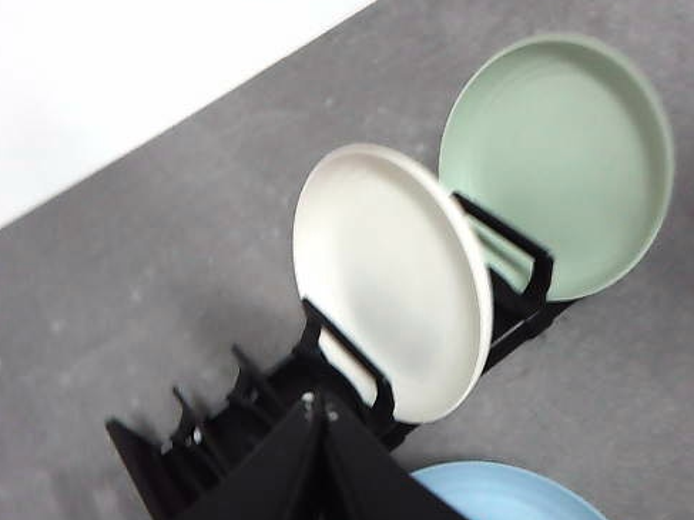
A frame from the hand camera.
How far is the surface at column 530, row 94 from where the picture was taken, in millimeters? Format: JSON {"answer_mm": 529}
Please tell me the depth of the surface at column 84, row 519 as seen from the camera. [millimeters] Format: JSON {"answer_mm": 501}
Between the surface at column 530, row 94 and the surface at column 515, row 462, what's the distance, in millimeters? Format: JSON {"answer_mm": 285}
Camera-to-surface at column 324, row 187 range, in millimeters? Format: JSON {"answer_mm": 488}
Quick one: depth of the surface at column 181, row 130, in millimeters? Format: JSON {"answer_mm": 832}
